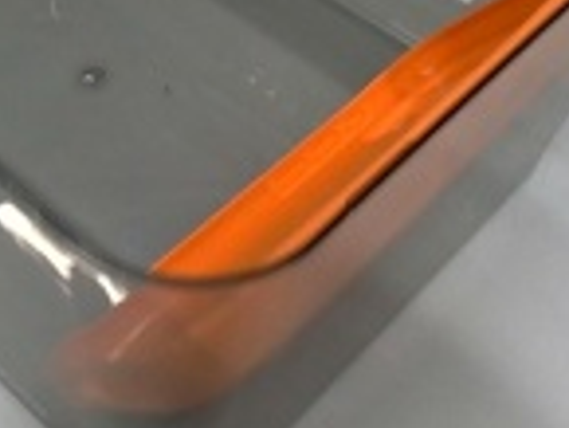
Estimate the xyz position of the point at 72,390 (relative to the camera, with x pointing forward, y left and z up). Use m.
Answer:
(0.157, 0.040, -0.033)

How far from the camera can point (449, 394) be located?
213 millimetres

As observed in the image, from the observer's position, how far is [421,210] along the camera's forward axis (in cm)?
16.0

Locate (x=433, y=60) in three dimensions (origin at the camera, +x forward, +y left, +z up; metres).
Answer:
(0.263, -0.043, 0.045)

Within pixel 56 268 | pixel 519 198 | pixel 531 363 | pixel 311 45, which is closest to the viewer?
pixel 56 268

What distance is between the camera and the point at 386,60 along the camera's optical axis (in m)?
0.28

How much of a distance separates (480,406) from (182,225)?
87 millimetres

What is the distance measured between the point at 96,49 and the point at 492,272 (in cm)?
13.4

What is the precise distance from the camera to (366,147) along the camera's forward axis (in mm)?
240

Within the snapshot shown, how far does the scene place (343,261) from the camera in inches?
5.22

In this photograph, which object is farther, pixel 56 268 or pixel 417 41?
pixel 417 41

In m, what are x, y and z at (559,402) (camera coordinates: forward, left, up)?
(0.216, -0.065, -0.046)

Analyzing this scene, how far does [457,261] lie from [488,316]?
0.058ft

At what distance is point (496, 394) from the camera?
215 mm

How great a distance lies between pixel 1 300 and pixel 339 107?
0.14 m

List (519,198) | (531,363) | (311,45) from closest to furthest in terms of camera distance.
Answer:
(531,363) → (519,198) → (311,45)

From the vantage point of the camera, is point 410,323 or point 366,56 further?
point 366,56

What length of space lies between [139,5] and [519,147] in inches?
5.14

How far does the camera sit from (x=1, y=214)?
12.0 cm

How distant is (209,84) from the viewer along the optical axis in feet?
0.85

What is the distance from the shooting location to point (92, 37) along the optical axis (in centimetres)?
26.5

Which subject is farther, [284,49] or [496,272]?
[284,49]
